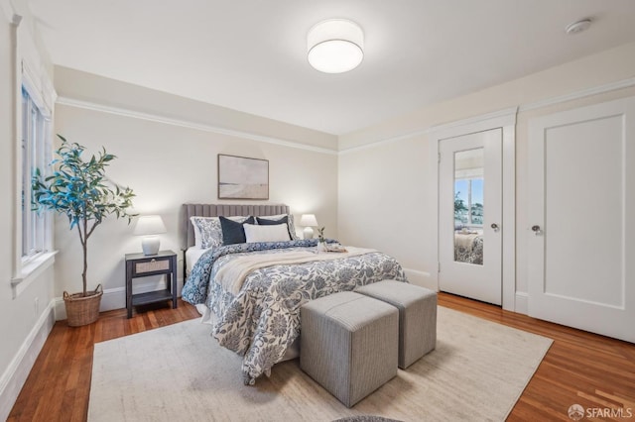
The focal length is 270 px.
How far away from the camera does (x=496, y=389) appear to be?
68.9 inches

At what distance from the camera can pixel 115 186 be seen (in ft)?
10.3

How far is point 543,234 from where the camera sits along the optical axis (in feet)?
9.47

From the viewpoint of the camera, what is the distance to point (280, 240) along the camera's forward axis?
3.49 m

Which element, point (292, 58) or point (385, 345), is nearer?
point (385, 345)

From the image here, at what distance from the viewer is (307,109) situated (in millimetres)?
4016

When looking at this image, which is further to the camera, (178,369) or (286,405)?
(178,369)

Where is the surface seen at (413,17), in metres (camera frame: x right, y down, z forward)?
(0.73, -1.48, 2.09)

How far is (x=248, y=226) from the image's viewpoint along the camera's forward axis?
11.2ft

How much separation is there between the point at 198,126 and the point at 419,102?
303 centimetres

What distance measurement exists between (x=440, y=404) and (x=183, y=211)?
11.1 feet

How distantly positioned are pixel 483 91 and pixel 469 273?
2.28 metres

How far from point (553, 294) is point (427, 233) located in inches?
59.4

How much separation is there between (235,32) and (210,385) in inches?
105

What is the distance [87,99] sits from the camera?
3000 millimetres

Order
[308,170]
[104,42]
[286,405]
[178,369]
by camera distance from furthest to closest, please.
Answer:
[308,170], [104,42], [178,369], [286,405]

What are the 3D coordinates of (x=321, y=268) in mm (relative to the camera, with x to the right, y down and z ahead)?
(36, 473, 2234)

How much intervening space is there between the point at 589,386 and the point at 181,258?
13.1 feet

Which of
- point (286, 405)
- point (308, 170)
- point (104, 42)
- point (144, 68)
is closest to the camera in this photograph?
point (286, 405)

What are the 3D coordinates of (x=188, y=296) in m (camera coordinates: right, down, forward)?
(-1.26, 0.83, 2.66)

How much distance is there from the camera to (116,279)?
10.4 ft

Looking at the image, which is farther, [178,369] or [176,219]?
[176,219]

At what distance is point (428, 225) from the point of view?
3928 mm
